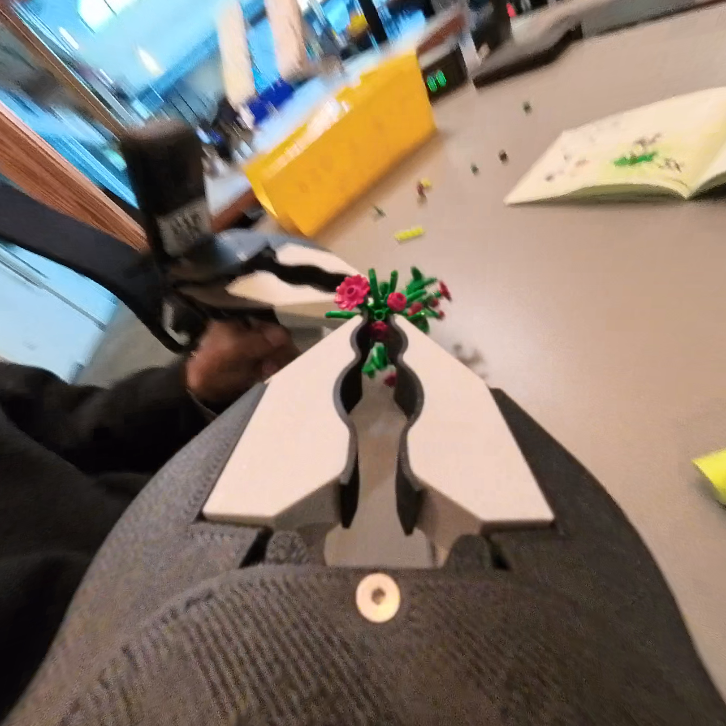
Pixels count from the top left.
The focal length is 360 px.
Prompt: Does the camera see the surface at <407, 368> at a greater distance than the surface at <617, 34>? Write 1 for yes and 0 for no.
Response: 0

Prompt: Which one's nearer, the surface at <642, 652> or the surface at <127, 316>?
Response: The surface at <642, 652>

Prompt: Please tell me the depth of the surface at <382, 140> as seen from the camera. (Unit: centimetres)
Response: 51.5 centimeters

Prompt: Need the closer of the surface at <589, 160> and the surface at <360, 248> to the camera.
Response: The surface at <589, 160>

